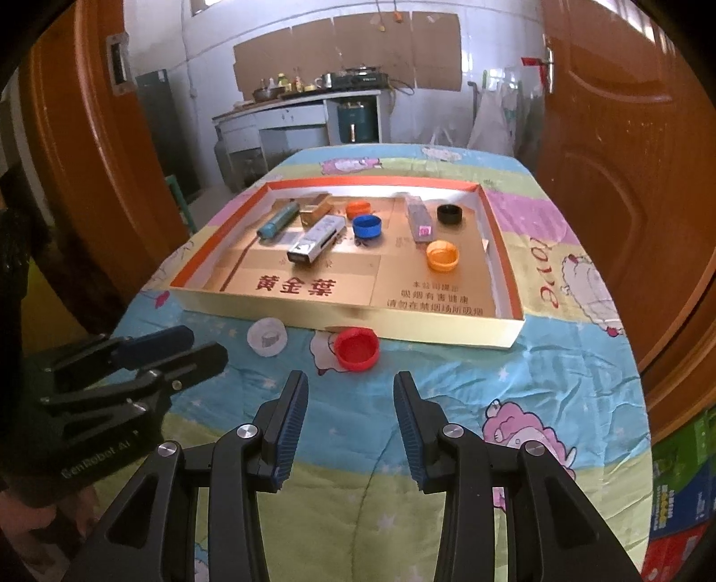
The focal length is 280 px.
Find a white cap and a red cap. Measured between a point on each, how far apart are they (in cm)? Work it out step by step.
White cap: pixel (267, 336), depth ≈ 19.7 cm
Red cap: pixel (356, 346), depth ≈ 18.8 cm
Gap in the image plane ≈ 6.6 cm
Depth gap = 19.7 - 18.8 = 0.9 cm
Straight-line distance = sqrt(gap in the image plane^2 + depth gap^2) = sqrt(6.6^2 + 0.9^2) = 6.7 cm
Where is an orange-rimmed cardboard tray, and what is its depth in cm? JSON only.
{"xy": [381, 285], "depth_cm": 23.2}
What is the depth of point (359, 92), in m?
1.21
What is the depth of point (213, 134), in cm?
201.7
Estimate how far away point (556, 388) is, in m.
0.15
